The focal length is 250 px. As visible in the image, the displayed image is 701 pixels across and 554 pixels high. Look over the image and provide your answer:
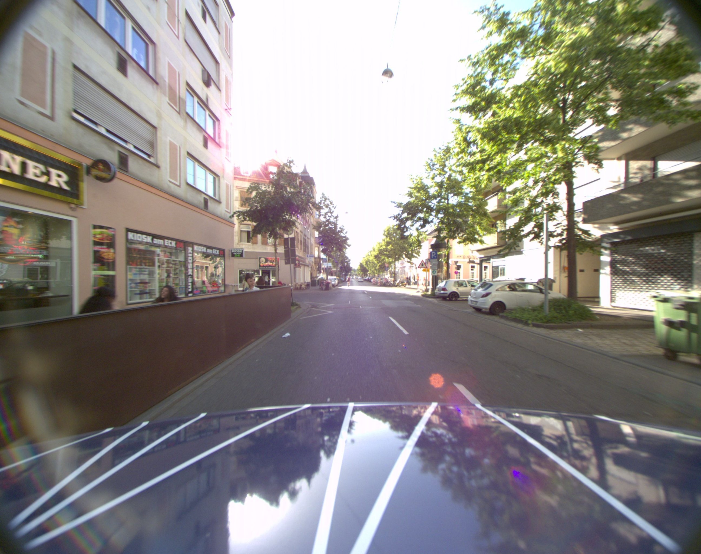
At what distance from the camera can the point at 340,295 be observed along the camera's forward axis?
72.6 feet

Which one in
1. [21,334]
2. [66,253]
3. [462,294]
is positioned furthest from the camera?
[462,294]

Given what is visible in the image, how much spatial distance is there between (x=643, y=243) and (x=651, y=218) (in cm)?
105

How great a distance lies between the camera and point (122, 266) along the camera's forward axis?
23.7 ft

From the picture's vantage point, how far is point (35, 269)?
20.6ft

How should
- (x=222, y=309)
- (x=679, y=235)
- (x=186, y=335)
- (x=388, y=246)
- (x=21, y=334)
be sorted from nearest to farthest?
(x=186, y=335) < (x=222, y=309) < (x=21, y=334) < (x=679, y=235) < (x=388, y=246)

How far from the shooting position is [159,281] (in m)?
8.81

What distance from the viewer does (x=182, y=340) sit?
3.51 m

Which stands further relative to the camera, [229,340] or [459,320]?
[459,320]

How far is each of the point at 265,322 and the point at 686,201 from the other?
14.0 meters

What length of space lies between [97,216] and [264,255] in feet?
67.8

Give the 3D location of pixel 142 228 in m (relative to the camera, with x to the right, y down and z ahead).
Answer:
(-6.73, -1.65, 7.91)

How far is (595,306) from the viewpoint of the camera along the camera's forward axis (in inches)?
558

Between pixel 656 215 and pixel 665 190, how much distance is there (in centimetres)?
129

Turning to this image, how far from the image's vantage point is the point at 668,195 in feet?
28.2

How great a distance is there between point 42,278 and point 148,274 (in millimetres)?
2252

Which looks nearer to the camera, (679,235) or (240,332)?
(240,332)

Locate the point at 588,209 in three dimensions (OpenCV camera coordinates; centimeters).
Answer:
(1103, -325, 1147)

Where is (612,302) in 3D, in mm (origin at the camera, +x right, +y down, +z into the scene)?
(12369, 1073, 11696)

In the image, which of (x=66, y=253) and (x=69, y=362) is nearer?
(x=69, y=362)

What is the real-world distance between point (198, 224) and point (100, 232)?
14.6ft

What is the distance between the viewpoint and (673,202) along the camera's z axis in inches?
332

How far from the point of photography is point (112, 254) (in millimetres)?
6912
